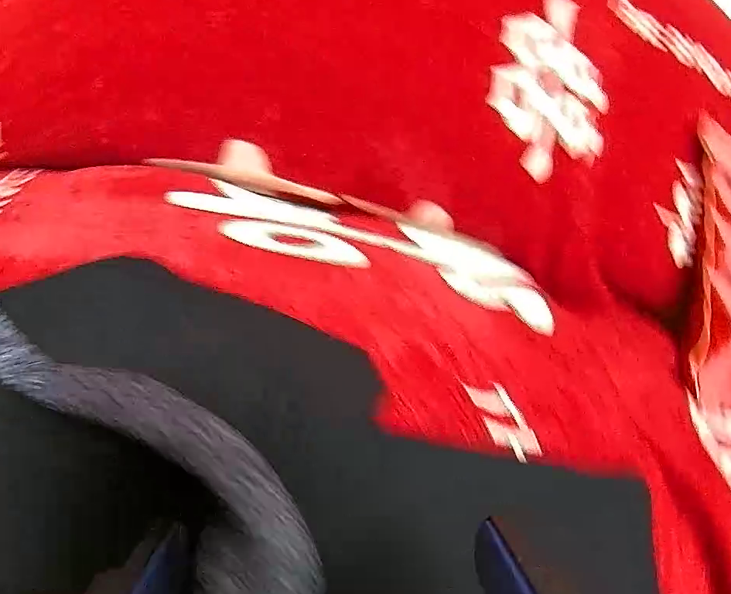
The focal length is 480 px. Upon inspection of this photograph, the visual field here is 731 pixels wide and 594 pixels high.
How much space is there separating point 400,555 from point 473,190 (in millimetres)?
380

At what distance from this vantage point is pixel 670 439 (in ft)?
1.29

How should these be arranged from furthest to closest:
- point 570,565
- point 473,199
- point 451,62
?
point 473,199 > point 451,62 > point 570,565

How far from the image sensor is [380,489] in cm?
18.3

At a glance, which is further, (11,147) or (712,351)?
(712,351)

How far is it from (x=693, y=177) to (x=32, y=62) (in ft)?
2.49

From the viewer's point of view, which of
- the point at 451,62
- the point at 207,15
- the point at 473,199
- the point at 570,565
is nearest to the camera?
the point at 570,565

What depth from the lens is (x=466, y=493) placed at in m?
0.20

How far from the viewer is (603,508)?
218 millimetres

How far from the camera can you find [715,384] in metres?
0.47

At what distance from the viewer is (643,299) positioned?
569mm

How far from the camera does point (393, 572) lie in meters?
0.16

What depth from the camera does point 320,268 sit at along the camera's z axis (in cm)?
36.0

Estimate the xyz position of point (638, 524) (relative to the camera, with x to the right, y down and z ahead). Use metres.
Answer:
(0.162, 0.121, 0.220)

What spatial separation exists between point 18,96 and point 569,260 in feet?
1.95

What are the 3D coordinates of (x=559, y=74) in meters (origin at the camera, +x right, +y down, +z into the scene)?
(0.207, -0.249, 0.446)

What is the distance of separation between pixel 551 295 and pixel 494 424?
316mm

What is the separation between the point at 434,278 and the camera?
1.404ft

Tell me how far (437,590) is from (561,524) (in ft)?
0.27

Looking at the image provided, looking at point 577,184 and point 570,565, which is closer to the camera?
point 570,565

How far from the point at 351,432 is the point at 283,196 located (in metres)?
0.31

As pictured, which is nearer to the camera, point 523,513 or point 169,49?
point 523,513

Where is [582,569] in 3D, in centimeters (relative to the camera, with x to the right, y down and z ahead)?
(10.9, 12.5, 18.6)
